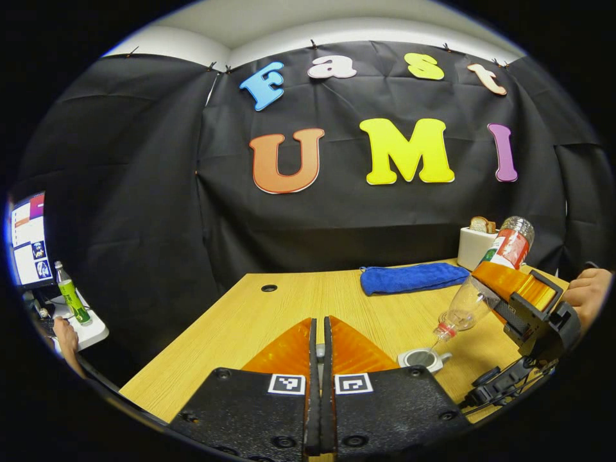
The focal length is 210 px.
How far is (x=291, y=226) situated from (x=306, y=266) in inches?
7.17

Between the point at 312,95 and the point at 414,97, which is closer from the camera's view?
the point at 414,97

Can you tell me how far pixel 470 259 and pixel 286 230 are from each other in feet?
2.255

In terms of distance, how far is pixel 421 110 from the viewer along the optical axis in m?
0.601

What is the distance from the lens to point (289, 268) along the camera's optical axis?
79.0cm

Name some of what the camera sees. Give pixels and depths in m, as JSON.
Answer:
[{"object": "wooden table", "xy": [273, 314], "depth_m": 0.460}]

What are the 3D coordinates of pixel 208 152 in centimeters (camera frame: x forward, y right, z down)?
(79.2, -45.4, -40.4)

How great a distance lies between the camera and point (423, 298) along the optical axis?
0.456m

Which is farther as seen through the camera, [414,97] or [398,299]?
[414,97]

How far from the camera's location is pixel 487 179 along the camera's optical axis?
0.557 m

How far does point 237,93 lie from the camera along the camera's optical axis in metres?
0.788

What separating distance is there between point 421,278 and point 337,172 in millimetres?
500

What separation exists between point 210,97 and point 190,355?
4.081ft

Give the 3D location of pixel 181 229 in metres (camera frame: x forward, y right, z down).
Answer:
(0.725, -0.519, -0.010)

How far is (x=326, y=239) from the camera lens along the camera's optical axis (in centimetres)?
73.6

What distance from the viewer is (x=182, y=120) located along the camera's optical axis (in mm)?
686

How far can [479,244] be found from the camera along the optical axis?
49.1 centimetres

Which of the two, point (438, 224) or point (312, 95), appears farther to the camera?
point (312, 95)
